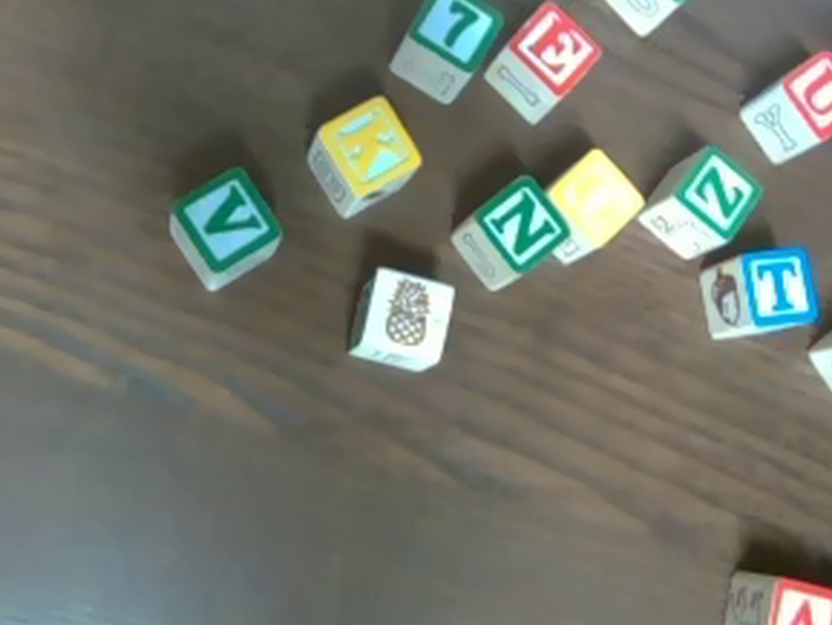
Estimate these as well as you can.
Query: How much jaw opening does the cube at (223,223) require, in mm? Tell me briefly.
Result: The width of the cube at (223,223) is 34 mm.
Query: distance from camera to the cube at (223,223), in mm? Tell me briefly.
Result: The estimated depth of the cube at (223,223) from the camera is 336 mm.
